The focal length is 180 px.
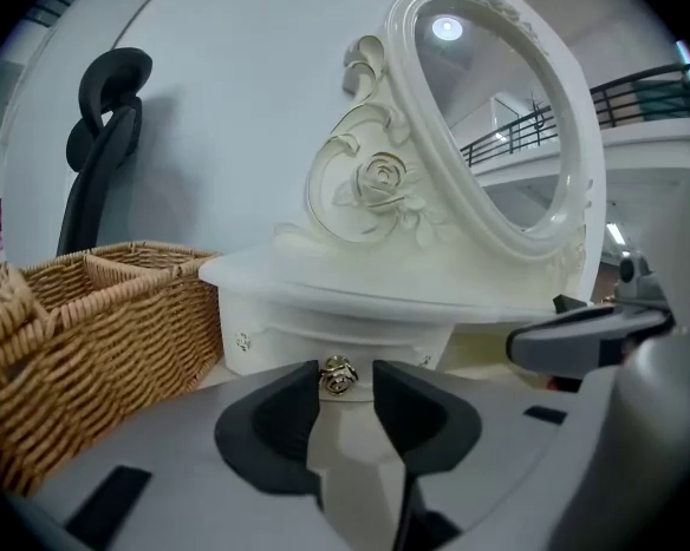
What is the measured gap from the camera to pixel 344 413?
11.4cm

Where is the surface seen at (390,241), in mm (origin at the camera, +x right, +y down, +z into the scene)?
(57, -43, 217)

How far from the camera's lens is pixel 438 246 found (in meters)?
0.22

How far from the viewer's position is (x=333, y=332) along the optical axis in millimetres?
103

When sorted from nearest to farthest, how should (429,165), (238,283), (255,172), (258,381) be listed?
1. (258,381)
2. (238,283)
3. (429,165)
4. (255,172)

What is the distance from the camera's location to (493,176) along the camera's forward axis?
2358mm

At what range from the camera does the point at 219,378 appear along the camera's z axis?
4.54 inches

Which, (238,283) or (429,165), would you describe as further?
(429,165)

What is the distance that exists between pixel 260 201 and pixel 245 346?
0.21 meters

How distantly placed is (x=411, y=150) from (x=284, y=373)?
0.26 m

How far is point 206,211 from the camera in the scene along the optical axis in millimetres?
230

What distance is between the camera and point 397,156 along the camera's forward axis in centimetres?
17.8

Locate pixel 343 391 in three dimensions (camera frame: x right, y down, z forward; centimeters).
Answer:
(-0.1, 7.7, 10.7)

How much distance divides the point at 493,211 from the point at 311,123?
0.29 m

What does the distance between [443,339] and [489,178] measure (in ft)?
12.35

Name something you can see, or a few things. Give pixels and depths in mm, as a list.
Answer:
- drawer [285, 339]: 104 mm

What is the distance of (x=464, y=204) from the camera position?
0.20 metres

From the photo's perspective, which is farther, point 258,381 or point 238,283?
point 238,283
